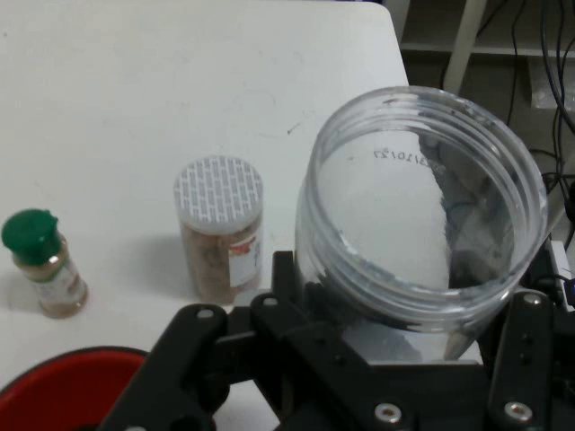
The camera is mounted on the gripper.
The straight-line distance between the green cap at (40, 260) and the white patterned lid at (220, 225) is 13.2 cm.
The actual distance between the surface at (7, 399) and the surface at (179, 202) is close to 16.4 cm.
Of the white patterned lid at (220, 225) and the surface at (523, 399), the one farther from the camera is the white patterned lid at (220, 225).
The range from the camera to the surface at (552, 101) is 146.8 cm.
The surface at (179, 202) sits 37.6 cm from the camera.
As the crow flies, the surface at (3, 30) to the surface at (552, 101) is 132.2 cm.
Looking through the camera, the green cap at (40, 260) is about 38.9 cm away.
